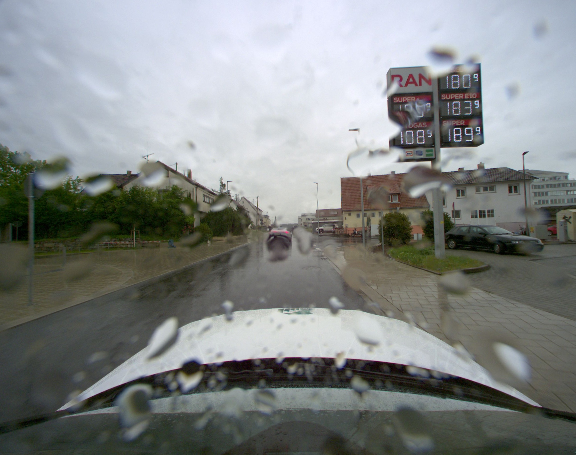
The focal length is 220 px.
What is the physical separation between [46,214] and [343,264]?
29.8 metres

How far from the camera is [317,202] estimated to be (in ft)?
107

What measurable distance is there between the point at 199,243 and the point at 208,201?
38.7 feet

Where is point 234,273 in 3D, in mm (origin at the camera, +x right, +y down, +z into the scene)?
(-1909, 1559, 7186)

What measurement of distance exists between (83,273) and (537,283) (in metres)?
14.0

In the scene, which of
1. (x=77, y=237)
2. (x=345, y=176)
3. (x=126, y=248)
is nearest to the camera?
(x=345, y=176)

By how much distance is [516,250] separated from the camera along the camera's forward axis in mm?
9752

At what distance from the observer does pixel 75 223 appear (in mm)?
21972

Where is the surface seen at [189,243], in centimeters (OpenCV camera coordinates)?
(-990, 168, 2073)

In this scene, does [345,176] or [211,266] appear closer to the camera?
[345,176]

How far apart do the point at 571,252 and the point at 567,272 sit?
6.65 metres

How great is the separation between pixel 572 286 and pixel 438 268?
247cm

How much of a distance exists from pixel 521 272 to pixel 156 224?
85.2 ft

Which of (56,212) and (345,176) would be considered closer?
(345,176)

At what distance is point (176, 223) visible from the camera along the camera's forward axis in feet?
70.8

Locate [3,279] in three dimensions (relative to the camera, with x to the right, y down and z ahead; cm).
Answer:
(-1022, 187, 764)

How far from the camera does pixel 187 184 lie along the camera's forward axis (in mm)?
25991

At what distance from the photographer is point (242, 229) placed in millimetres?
36698

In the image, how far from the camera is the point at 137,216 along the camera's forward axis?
19337 millimetres

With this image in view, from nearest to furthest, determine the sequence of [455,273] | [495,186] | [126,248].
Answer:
[455,273], [126,248], [495,186]

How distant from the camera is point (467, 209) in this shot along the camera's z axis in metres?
29.1

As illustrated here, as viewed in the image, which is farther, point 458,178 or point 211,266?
point 458,178

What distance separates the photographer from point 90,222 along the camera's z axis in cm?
2267
